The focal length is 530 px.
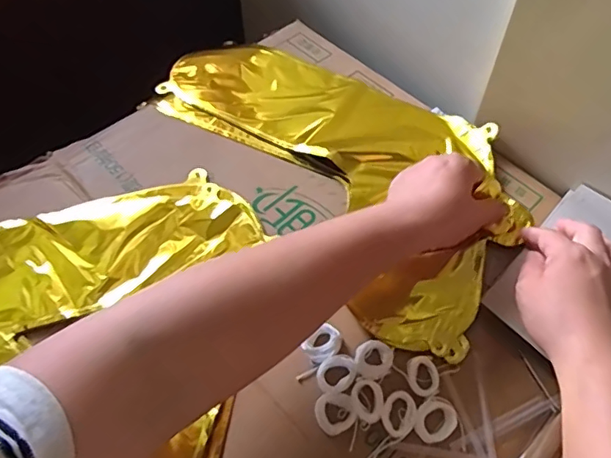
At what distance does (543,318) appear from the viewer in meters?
0.356

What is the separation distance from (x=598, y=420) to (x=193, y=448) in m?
0.254

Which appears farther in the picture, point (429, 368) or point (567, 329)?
point (429, 368)

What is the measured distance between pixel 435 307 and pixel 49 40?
751mm

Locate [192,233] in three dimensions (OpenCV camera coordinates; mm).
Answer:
(-97, 3, 472)

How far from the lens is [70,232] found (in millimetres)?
473

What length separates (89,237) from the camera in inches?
18.20

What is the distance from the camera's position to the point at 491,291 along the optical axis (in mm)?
432

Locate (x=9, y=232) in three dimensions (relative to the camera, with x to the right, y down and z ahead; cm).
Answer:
(-25.1, 0.2, 47.4)

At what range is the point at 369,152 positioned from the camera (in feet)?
1.688

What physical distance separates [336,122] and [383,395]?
0.269m

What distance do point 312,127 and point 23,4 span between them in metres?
0.527

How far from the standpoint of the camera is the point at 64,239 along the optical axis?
0.471m

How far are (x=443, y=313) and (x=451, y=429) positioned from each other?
0.087m

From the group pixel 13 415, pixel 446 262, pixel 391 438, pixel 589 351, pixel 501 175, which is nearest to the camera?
pixel 13 415

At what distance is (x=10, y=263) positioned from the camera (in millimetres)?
461

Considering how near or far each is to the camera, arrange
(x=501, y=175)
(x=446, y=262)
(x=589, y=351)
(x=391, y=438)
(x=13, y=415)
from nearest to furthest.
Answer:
(x=13, y=415)
(x=589, y=351)
(x=391, y=438)
(x=446, y=262)
(x=501, y=175)

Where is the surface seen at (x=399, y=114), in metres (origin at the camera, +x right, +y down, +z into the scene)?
(0.098, -0.120, 0.543)

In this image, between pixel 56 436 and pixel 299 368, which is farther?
pixel 299 368

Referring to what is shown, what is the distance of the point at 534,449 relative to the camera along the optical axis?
38.0cm

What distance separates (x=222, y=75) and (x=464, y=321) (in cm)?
36.9

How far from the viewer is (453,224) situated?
1.333ft

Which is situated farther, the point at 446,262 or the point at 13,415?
the point at 446,262
